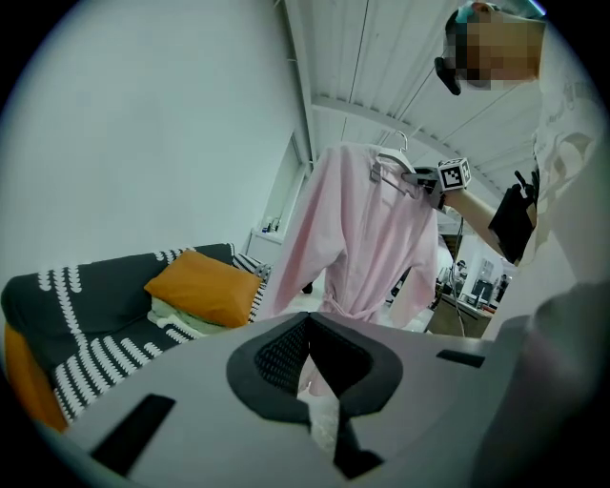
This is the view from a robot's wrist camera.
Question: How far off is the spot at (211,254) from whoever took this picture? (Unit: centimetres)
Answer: ~97.9 centimeters

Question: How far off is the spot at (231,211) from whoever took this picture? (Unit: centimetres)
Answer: ~117.4 centimeters

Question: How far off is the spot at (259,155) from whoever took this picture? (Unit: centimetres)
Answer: ~128.9 centimeters

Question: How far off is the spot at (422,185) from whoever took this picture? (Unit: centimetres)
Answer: ~34.9 centimeters

